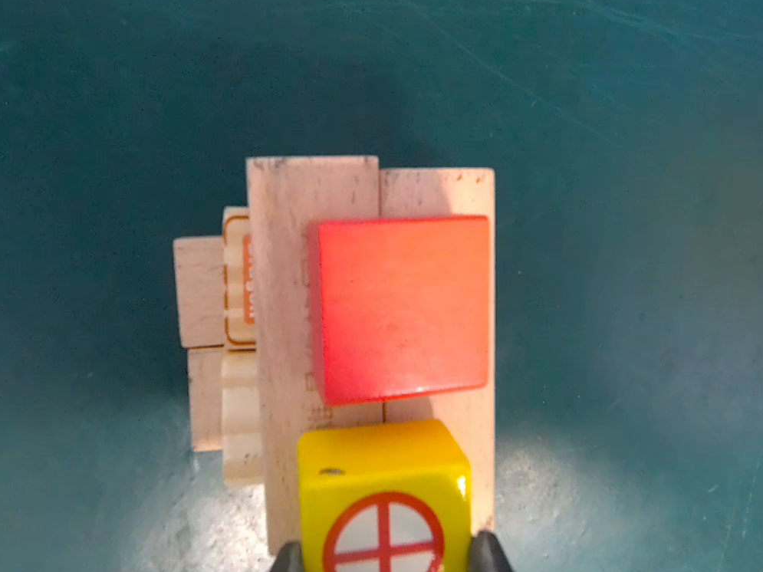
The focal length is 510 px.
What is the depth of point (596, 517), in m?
0.170
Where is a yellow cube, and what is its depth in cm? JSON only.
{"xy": [382, 478], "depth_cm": 8.2}
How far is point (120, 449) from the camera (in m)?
0.135
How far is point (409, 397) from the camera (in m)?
0.101
